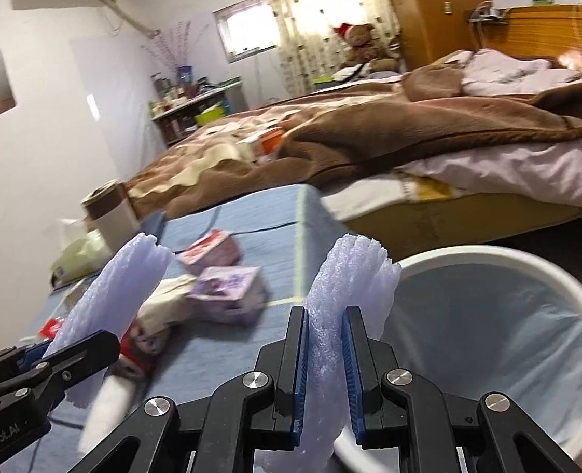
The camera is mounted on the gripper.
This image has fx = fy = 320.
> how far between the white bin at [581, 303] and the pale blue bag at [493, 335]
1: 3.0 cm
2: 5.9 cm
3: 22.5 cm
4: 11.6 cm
4: 11.6 cm
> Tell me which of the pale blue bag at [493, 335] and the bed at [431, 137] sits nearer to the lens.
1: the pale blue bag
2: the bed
1: the pale blue bag
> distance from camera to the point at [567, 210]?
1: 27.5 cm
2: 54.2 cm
2: 54.2 cm
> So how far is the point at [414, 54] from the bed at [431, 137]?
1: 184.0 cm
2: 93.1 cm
1: 184.0 cm
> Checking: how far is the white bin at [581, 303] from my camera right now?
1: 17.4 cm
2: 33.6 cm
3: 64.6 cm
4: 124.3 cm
1: 17.4 cm
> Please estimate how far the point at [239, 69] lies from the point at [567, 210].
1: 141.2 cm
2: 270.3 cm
2: 270.3 cm
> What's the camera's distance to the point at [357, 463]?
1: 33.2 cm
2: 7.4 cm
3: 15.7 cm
3: 15.7 cm
